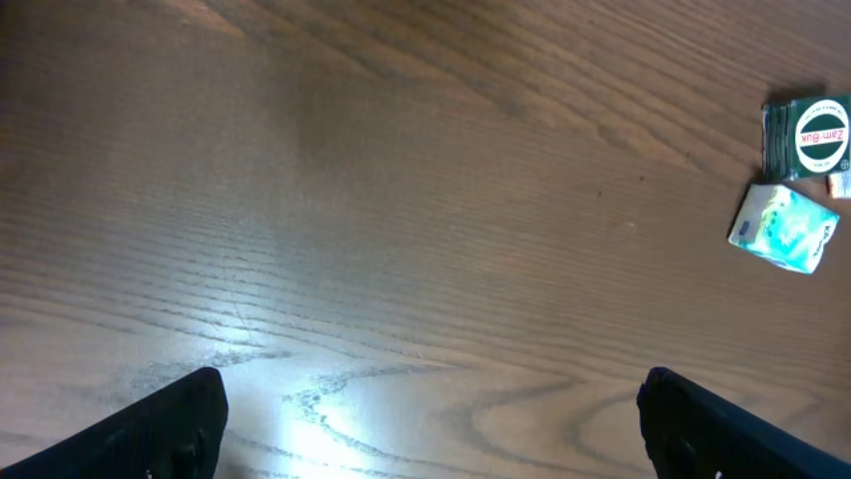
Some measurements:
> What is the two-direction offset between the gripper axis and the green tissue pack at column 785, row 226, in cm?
29 centimeters right and 7 centimeters down
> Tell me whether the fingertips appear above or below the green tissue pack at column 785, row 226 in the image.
below
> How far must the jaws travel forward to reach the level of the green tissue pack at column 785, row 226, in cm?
25 centimeters
